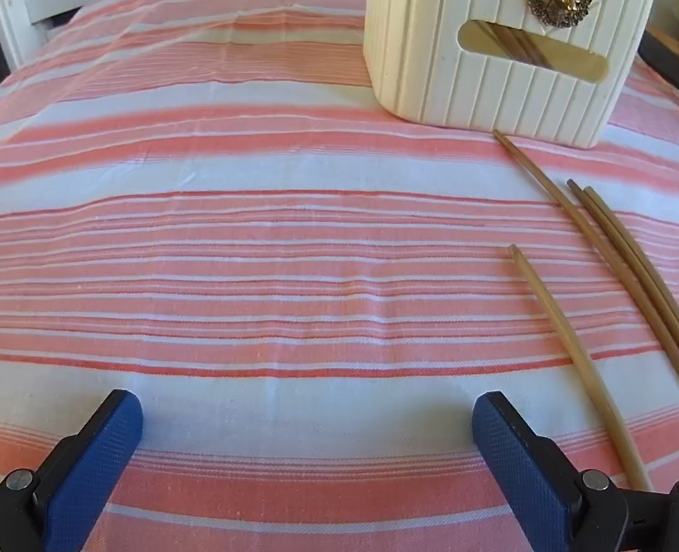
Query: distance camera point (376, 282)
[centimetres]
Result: 13.7
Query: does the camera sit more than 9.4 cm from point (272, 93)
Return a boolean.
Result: True
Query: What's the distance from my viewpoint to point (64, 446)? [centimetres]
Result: 6.8
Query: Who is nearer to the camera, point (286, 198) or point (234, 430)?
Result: point (234, 430)
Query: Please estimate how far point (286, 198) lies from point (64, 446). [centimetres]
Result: 12.3
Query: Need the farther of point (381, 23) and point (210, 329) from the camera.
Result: point (381, 23)
